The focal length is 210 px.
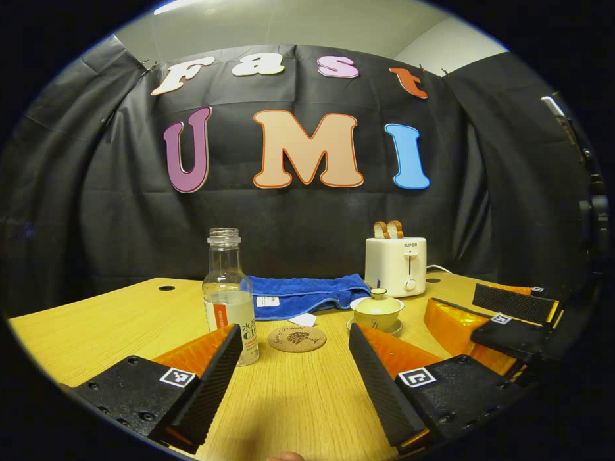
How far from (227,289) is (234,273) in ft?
0.07

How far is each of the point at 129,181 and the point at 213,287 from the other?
0.78 metres

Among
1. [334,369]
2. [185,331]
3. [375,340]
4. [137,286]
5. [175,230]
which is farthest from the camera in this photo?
[175,230]

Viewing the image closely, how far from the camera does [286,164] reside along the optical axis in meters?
0.65

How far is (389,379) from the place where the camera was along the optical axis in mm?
67

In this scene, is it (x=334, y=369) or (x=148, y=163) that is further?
(x=148, y=163)

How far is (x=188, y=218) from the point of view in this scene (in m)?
0.64

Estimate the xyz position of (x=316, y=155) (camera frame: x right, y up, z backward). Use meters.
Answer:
(0.030, 0.281, -0.654)

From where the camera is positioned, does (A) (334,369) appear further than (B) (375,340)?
Yes

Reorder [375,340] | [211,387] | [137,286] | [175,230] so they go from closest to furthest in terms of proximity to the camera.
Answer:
[211,387], [375,340], [137,286], [175,230]

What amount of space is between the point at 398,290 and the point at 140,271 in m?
0.88

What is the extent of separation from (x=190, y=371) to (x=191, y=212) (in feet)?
2.24

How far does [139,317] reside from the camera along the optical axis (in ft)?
0.97

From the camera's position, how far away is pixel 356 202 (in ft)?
2.26

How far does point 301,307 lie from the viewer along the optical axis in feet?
1.36

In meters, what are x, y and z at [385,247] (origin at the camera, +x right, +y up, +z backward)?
(0.189, -0.046, -0.482)

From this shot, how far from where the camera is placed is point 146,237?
61.8cm

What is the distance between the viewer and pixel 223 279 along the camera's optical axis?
215 mm

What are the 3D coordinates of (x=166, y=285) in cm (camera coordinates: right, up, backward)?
(-46.3, -20.4, -55.7)

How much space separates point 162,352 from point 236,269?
7.97 inches

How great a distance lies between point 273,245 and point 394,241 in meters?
0.38

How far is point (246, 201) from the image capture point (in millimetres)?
655

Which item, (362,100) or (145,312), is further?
(362,100)
